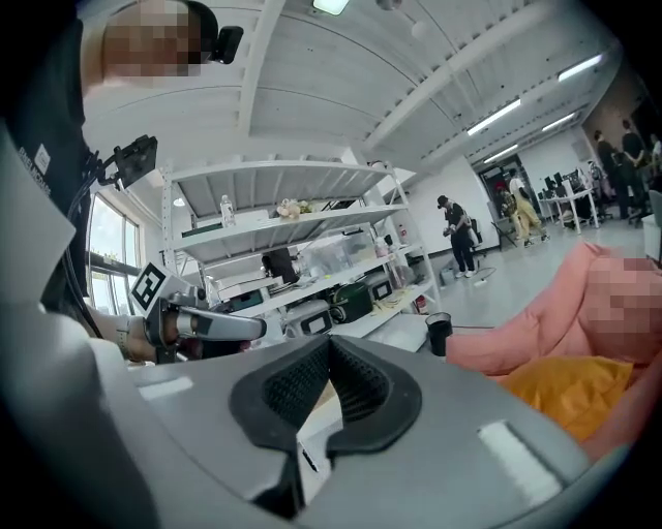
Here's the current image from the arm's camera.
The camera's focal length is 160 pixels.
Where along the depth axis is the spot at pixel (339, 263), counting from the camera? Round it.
Around 111 centimetres.
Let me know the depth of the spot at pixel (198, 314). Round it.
I'd estimate 14 centimetres.
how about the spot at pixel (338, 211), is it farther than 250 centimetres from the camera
nope
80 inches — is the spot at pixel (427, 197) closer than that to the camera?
nope
